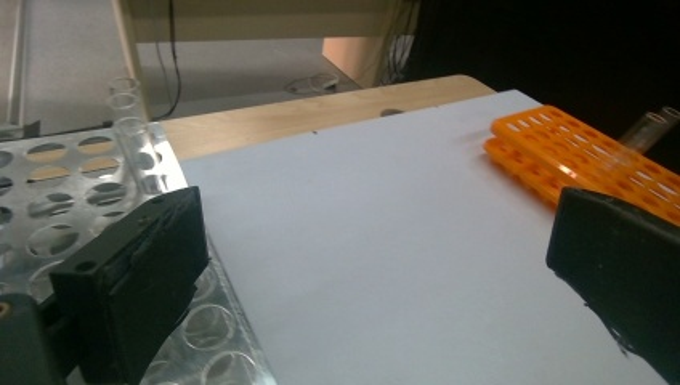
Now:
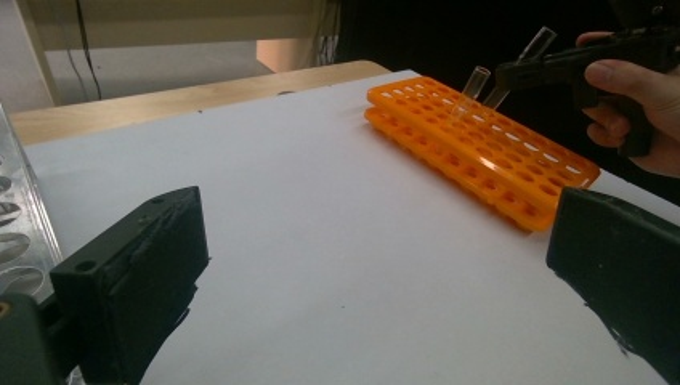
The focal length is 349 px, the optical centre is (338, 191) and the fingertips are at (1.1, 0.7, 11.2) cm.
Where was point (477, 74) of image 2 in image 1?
[648, 122]
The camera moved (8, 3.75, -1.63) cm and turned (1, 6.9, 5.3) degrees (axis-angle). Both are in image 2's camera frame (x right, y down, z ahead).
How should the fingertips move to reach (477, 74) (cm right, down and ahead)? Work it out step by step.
Match in image 1: (648, 122)
Lens distortion: small
Corrected for the turn = (648, 122) rotated by (-1, -6.9, -5.3) degrees = (572, 110)
Shift in x = 572 - 477 = 95 px
Pixels from centre = 572 - 338 = 234 px
Depth = (focal length × move right - pixels from centre × move ahead) / shift = (349 × 8 - 234 × (-1.63)) / 95 = (2792 - (-381.42)) / 95 = 3173.42 / 95 = 33.4 cm
Right of the camera = (x - centre x) × depth / focal length = (477 - 338) × 33.4 / 349 = 13.3 cm
Down from the camera = (y - centre y) × depth / focal length = (74 - 191) × 33.4 / 349 = -11.2 cm
From the fingertips = (right, down, depth) - fingertips = (13.3, -11.2, 33.4) - (1.1, 0.7, 11.2) = (12.2, -11.9, 22.2) cm
Would the fingertips close on that exact spot? no
